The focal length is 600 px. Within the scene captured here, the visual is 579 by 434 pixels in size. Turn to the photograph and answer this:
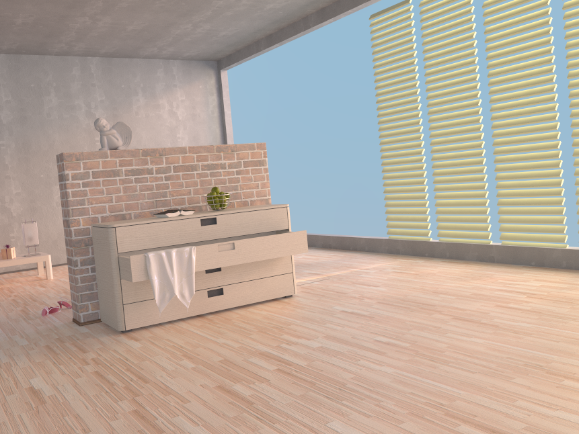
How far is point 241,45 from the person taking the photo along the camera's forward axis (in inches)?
287

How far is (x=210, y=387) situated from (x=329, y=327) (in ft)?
2.98

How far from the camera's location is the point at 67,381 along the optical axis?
8.45ft

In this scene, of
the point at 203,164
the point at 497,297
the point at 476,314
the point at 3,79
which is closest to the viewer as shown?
the point at 476,314

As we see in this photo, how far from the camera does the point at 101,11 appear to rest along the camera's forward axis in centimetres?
546

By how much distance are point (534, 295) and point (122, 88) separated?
5739 millimetres

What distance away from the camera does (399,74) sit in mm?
5213

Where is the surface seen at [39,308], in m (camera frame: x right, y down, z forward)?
(-1.83, 0.67, 4.40)

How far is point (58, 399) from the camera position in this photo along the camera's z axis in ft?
7.73

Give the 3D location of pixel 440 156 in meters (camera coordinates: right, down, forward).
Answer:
(1.26, -0.50, 4.92)

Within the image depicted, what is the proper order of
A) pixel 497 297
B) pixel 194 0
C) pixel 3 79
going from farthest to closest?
pixel 3 79 > pixel 194 0 > pixel 497 297

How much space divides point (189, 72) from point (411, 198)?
399 centimetres

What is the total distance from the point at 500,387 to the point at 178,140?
6.39 meters

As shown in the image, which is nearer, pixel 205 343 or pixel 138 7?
pixel 205 343

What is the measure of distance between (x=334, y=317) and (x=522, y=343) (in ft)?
3.48

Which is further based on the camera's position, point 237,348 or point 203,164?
point 203,164

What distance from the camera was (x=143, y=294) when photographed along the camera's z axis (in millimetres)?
3392

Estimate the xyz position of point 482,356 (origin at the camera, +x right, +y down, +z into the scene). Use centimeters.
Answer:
(77, 56, 239)

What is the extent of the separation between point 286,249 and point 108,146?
4.32 feet

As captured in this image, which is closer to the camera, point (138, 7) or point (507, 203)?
point (507, 203)

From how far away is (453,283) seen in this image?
3.91 metres

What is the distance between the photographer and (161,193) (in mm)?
3916

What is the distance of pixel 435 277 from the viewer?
4.18m
